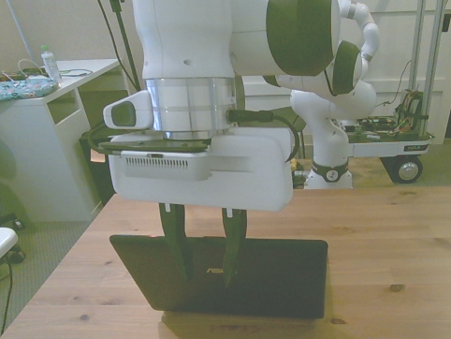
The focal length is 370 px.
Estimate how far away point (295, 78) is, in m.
0.745
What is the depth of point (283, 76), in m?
0.753
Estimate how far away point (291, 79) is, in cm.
75.0
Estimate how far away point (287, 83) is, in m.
0.766
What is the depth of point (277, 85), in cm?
79.1
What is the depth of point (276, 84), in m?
0.783
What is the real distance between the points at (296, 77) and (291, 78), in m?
0.011
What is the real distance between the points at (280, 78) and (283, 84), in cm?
1.9
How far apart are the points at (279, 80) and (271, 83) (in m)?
0.024
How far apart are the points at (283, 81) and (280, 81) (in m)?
0.008
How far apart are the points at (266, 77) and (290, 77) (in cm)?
5.6
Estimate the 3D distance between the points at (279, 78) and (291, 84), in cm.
2.8
